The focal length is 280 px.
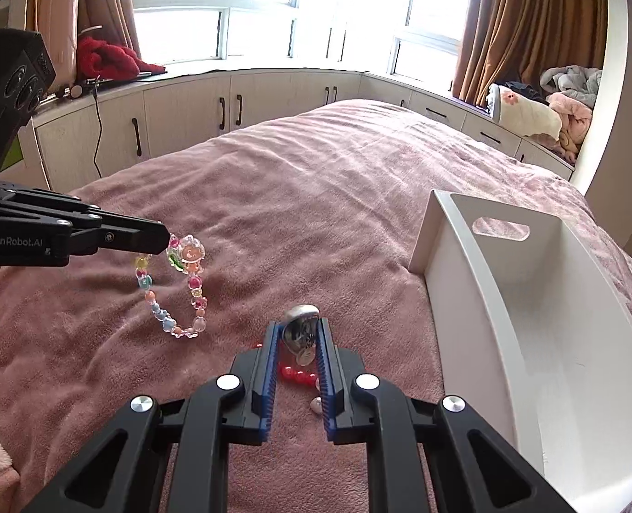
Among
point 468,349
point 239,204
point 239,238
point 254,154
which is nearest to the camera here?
point 468,349

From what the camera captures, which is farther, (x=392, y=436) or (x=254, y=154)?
(x=254, y=154)

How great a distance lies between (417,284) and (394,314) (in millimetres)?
50

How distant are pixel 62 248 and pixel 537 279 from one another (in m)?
0.416

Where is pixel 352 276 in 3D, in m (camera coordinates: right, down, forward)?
(0.035, 0.019, 0.263)

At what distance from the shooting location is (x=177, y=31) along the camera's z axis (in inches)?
40.80

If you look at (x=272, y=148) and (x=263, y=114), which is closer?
(x=272, y=148)

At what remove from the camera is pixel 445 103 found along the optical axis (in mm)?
1359

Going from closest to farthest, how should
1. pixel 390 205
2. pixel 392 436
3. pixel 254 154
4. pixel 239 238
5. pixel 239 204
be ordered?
pixel 392 436, pixel 239 238, pixel 239 204, pixel 390 205, pixel 254 154

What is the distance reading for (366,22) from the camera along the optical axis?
70.25 inches

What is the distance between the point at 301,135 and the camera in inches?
19.39

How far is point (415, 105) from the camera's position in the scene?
146.7 cm

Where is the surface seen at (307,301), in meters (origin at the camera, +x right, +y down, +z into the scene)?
(-0.007, 0.038, 0.237)

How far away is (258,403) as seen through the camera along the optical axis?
0.075 metres

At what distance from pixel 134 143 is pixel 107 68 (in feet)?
1.038

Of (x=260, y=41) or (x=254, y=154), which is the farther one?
(x=260, y=41)

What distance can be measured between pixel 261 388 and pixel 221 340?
0.139m

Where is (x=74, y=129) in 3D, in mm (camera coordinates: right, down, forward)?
(-651, -351, 496)

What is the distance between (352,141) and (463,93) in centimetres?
174.1

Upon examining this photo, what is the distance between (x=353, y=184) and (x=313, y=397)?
0.948 ft

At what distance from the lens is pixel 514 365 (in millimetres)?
105

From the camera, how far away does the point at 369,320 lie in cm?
23.0

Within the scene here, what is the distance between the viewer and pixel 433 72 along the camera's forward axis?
1.759 m
